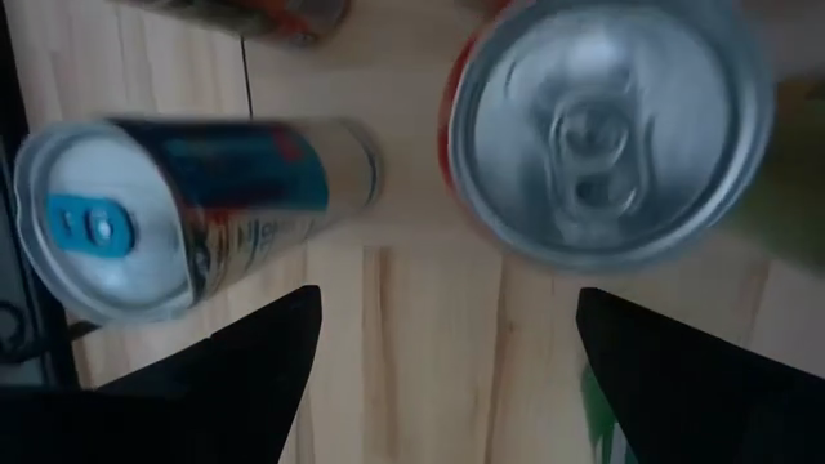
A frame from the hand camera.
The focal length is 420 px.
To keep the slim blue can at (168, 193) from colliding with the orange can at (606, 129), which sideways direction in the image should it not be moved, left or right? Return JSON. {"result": "right"}
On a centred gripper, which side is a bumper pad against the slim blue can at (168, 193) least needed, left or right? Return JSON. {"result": "right"}
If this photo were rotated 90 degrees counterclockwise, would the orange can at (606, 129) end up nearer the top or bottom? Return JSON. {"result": "top"}
